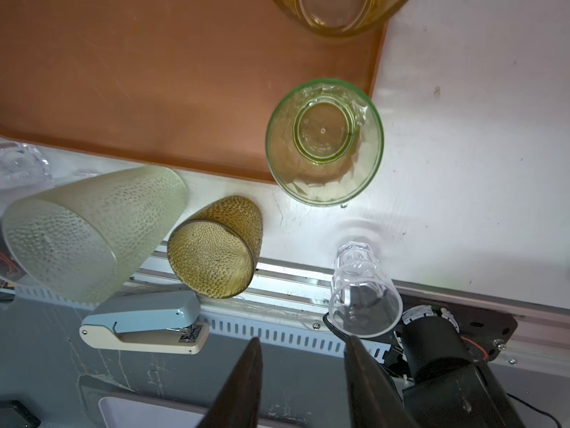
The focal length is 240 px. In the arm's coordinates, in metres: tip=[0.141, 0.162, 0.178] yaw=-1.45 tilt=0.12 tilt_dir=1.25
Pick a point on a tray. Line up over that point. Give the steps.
Tray: at (148, 81)
Going straight down, the gripper lands at: (315, 196)
Error right in the image ≈ -0.150 m
Error up in the image ≈ 0.099 m
Image right, in the arm's axes = (cos(yaw), sin(yaw)) = (cos(-1.45), sin(-1.45)) = (0.121, -0.993)
Image up, in the arm's axes = (-sin(yaw), cos(yaw)) = (0.993, 0.121)
Move = error right * image right + error up * image up = -0.150 * (0.121, -0.993) + 0.099 * (0.993, 0.121) = (0.080, 0.161) m
Goal = tip + move = (0.141, 0.162) + (0.080, 0.161) = (0.221, 0.323) m
Distance to move = sqrt(0.080^2 + 0.161^2) = 0.180 m
Lined up before moving (within 0.02 m)? 0.180 >= 0.02, so no
